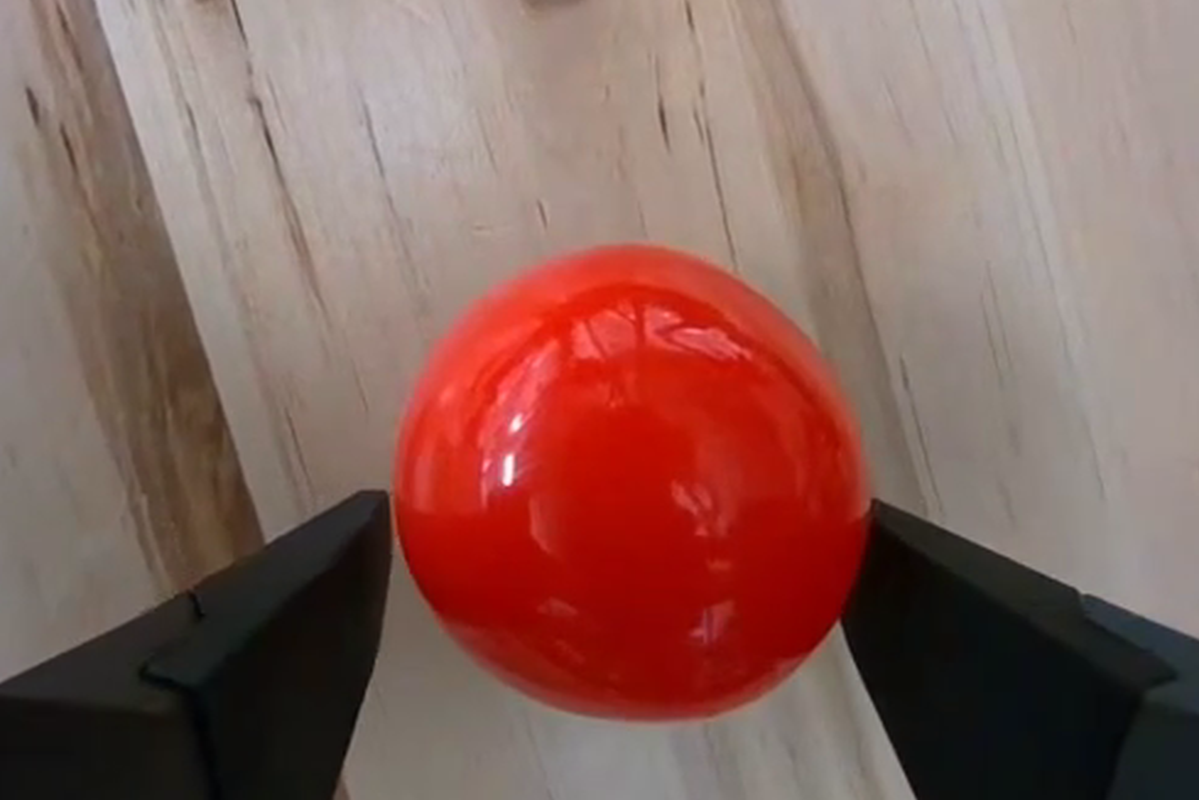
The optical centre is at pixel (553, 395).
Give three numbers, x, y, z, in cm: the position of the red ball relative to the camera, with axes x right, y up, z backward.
(0.7, -0.8, -7.8)
